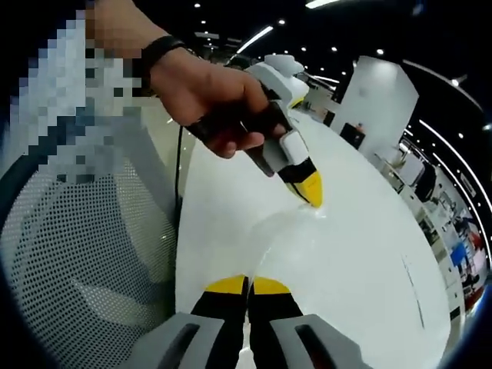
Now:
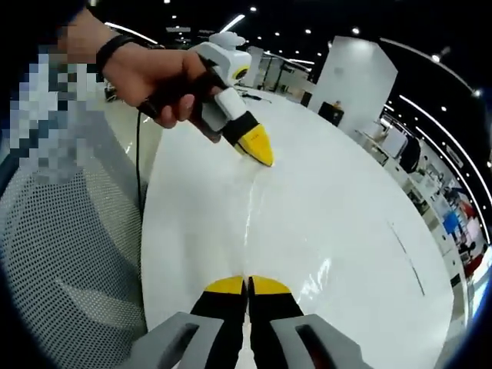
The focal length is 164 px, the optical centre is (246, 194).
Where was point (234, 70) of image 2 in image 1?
[292, 101]
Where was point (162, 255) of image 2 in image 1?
[199, 277]
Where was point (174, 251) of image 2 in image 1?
[211, 274]
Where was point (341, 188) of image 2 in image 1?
[362, 218]
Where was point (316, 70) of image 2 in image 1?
[340, 89]
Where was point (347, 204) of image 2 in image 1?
[366, 234]
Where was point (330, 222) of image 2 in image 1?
[352, 252]
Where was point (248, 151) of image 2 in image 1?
[300, 187]
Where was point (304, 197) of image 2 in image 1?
[331, 227]
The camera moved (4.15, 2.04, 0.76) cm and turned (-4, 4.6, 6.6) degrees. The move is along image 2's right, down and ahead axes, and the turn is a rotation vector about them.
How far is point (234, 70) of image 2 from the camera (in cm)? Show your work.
In image 1: (292, 101)
Lens distortion: too large to triangulate
Depth ≈ 15.8 cm
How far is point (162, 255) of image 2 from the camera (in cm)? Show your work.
In image 1: (199, 277)
Lens distortion: too large to triangulate
Depth ≈ 16.7 cm
